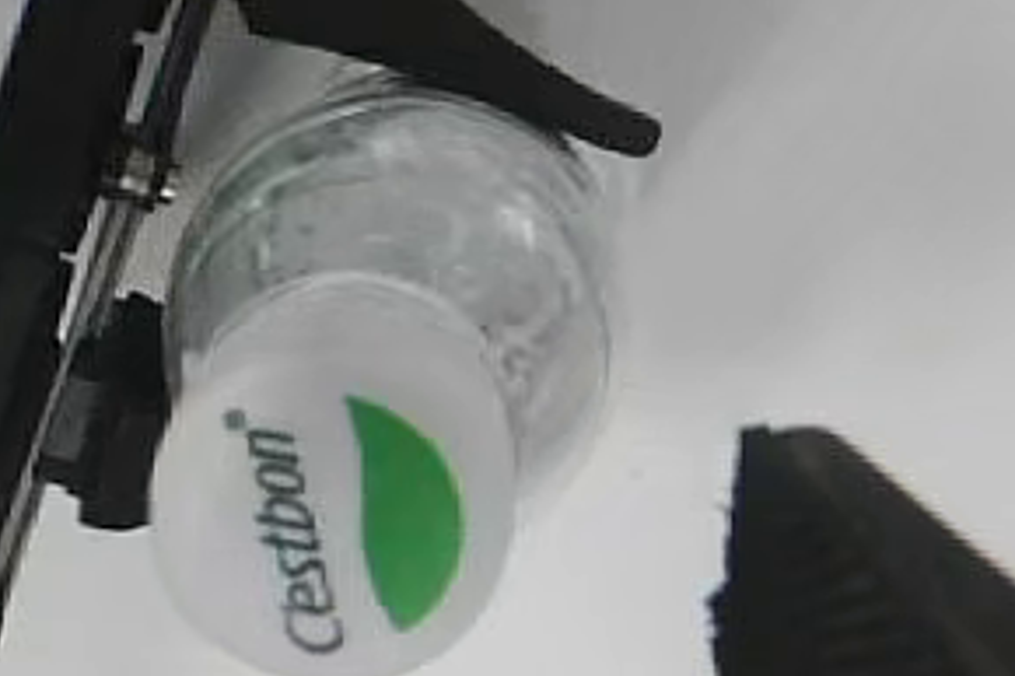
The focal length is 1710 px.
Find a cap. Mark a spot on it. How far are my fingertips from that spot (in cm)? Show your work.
Where the fingertips would meet: at (317, 565), depth ≈ 12.1 cm
Cap: at (337, 481), depth ≈ 14.8 cm
Forward = object depth − fingertip depth = 14.8 − 12.1 = 2.7 cm
Right of the fingertips ≈ 0.1 cm
Down from the fingertips ≈ -0.2 cm
Straight-line distance = √(forward² + right² + down²) = √(2.7² + 0.1² + (-0.2)²) = 2.7 cm
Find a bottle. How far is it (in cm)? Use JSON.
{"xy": [383, 330], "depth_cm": 15.4}
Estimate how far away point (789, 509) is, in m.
0.104
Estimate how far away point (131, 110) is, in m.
0.265
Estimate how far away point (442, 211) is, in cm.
20.5
